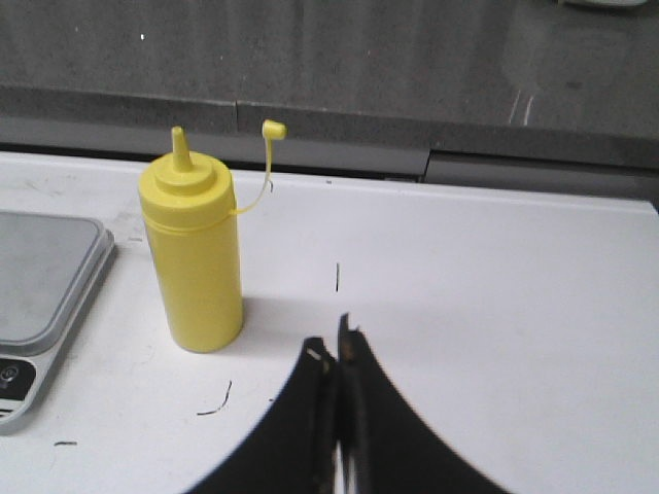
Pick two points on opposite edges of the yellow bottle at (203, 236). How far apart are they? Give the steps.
Real span ≈ 5.8 cm
Edges: (151, 248), (235, 230)
Apparent span = √((235 − 151)² + (248 − 230)²) = 86 px
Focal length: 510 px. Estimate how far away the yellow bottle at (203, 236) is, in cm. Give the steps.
Depth = focal length × real span ÷ apparent span = 510 × 5.8 ÷ 86 = 34.4 cm
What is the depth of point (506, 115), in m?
0.574
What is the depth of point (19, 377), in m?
0.377
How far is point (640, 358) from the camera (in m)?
0.457
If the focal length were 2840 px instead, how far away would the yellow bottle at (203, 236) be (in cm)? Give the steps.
Depth = focal length × real span ÷ apparent span = 2840 × 5.8 ÷ 86 = 191.5 cm
